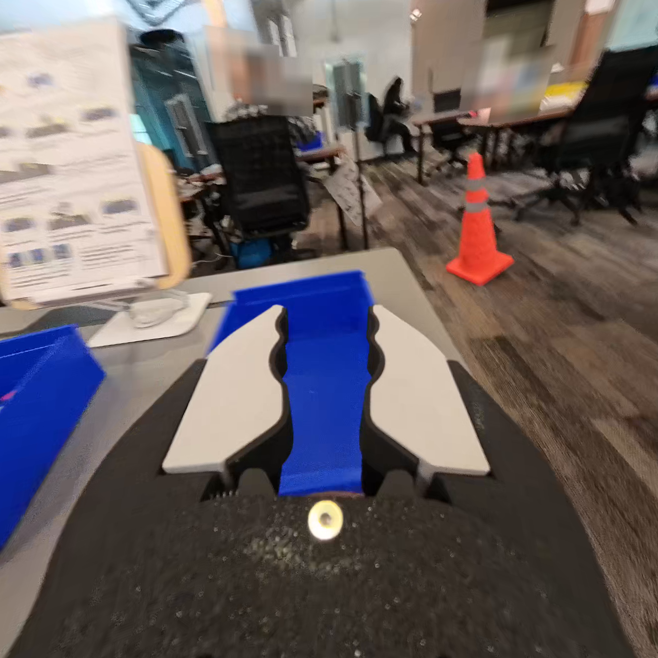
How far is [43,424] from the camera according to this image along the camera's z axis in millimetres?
353

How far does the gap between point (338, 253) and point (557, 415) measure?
1.95m

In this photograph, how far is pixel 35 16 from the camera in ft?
11.25

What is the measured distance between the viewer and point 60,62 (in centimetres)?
44.9

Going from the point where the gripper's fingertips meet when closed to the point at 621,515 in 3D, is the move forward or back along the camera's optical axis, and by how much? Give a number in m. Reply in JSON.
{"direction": "forward", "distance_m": 0.637}

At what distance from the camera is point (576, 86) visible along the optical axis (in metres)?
2.08

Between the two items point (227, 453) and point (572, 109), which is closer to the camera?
point (227, 453)

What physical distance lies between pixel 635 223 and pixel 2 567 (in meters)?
3.34

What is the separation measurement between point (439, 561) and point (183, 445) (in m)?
0.06

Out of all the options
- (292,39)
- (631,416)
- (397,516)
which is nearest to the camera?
(397,516)

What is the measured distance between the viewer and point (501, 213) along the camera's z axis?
103.56 inches

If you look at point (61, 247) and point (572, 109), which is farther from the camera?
point (572, 109)

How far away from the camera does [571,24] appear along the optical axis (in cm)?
435.0

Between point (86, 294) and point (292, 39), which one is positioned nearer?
point (86, 294)

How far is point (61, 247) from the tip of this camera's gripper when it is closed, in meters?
0.56

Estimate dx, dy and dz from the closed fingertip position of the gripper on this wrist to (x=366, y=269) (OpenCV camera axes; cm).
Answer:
(9.0, -13.2, 50.9)

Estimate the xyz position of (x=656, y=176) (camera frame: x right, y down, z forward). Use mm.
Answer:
(2806, -1304, 2363)

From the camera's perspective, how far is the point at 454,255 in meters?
2.13

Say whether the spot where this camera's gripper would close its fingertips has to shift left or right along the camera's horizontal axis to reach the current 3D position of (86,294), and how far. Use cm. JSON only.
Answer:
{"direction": "left", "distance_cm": 39.9}

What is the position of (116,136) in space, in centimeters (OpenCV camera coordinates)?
(-34.0, -30.8, 44.1)

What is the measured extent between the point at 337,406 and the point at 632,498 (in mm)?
1057

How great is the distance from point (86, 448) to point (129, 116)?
50.4cm

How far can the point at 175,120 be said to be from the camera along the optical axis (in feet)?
5.76

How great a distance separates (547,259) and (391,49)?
5383mm

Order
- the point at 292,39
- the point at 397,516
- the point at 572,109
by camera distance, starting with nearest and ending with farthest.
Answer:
the point at 397,516
the point at 572,109
the point at 292,39

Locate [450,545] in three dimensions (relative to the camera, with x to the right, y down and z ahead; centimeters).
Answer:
(2.0, 3.6, 4.6)

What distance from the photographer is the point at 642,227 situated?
201.3cm
